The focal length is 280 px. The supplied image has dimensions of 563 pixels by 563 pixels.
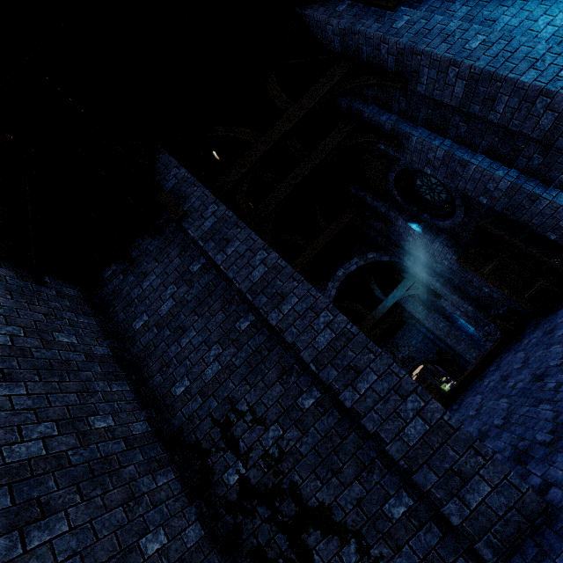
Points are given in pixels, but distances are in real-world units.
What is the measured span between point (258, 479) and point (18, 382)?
322cm

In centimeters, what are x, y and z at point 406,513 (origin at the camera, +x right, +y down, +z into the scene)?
(146, 271, 329)

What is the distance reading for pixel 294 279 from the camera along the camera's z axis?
14.2ft

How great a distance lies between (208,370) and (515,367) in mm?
6900

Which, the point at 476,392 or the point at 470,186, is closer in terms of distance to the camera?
the point at 470,186

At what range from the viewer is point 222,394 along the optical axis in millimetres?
4395

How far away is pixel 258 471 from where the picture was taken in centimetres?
390

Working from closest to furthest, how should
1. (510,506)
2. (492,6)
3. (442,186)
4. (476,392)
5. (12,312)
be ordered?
(510,506) → (12,312) → (492,6) → (476,392) → (442,186)

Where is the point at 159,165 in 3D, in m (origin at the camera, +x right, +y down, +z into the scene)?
(-2.65, -2.52, 6.13)

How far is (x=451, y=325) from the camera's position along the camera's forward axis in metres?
17.0

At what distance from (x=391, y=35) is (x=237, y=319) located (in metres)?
6.03

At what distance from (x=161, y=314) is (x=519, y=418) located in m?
6.37

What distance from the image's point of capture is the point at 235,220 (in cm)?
504

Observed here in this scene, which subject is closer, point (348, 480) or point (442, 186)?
point (348, 480)

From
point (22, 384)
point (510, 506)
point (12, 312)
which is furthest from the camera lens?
point (12, 312)

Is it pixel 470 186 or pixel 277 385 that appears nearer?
pixel 277 385

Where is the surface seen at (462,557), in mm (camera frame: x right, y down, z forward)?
(1949, 2974, 3035)

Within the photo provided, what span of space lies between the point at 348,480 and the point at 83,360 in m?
4.20

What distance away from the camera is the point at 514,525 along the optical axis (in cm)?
279

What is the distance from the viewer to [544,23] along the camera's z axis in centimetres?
478

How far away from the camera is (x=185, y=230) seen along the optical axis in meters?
5.70

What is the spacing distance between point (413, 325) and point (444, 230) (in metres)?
12.5

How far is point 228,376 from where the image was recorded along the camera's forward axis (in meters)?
4.46
